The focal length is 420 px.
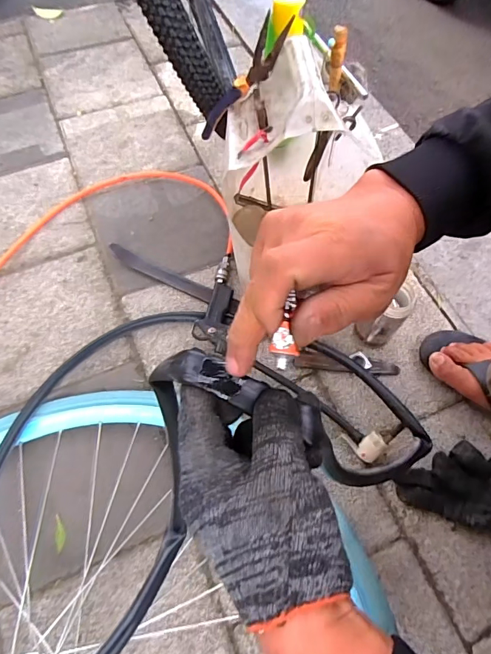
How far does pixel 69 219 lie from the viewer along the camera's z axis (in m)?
0.793

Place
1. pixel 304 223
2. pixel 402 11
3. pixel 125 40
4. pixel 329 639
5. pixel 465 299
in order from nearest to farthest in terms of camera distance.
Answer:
pixel 329 639 → pixel 304 223 → pixel 465 299 → pixel 125 40 → pixel 402 11

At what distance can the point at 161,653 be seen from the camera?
50.0cm

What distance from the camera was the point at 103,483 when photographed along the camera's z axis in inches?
22.53

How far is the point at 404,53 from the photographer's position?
1.322m

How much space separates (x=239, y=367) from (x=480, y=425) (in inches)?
20.35

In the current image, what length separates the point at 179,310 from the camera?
0.702m

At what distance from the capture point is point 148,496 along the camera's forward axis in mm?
551

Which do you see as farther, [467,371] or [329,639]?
[467,371]

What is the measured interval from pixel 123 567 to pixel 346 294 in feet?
1.592

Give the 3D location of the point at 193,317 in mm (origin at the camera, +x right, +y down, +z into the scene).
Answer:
(-86, -15, 687)

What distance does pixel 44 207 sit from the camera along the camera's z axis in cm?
80.8

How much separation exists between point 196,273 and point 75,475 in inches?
14.69

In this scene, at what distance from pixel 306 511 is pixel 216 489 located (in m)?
0.053

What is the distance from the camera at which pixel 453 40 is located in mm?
1350

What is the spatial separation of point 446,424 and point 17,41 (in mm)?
1302

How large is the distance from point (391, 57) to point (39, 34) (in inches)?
40.17

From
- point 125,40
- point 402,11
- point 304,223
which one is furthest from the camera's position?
point 402,11

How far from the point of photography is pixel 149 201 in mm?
817

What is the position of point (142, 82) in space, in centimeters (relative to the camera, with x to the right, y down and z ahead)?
(-24.6, -58.6, 99.6)

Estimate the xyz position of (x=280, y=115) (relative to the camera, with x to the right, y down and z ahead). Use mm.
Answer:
(44, -267, 528)

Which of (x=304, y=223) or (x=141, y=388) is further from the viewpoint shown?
(x=141, y=388)

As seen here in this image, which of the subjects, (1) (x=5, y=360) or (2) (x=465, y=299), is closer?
(1) (x=5, y=360)
